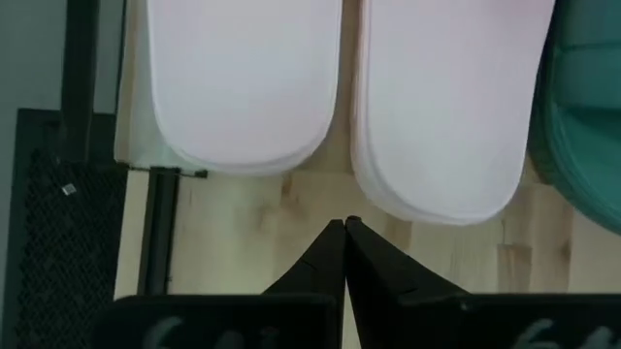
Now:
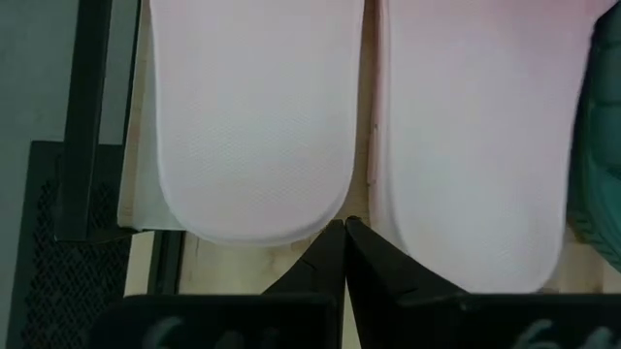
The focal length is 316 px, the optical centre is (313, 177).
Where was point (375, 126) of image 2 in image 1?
[356, 64]
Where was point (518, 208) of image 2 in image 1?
[485, 141]
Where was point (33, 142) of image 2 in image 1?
[20, 110]
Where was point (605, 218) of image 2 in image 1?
[564, 155]
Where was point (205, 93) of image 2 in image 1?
[195, 26]
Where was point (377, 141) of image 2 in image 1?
[358, 77]
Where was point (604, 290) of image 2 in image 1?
[573, 247]
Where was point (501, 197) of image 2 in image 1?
[469, 130]
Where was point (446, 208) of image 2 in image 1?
[419, 139]
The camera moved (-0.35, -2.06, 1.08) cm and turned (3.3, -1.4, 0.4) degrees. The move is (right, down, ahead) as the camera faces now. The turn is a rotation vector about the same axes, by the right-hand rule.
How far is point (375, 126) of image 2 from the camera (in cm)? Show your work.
Match in image 1: (356, 64)
Lens distortion: small
With the camera's turn undone = (356, 64) rotated by (-3.3, 1.4, -0.4) degrees = (362, 83)
Disparity in y = 83 − 126 = -43 px
Pixels from centre = 83 − 177 = -94 px
Depth = (focal length × move down − pixels from centre × move ahead) ÷ disparity = (316 × (-2.06) − (-94) × 1.08) ÷ (-43) = (-650.96 − (-101.52)) ÷ (-43) = -549.44 ÷ (-43) = 12.8 cm
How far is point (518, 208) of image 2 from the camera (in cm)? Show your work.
Match in image 1: (485, 141)
Lens distortion: small
With the camera's turn undone = (485, 141) rotated by (-3.3, 1.4, -0.4) degrees = (494, 158)
Disparity in y = 158 − 208 = -50 px
Pixels from centre = 158 − 177 = -19 px
Depth = (focal length × move down − pixels from centre × move ahead) ÷ disparity = (316 × (-2.06) − (-19) × 1.08) ÷ (-50) = (-650.96 − (-20.52)) ÷ (-50) = -630.44 ÷ (-50) = 12.6 cm
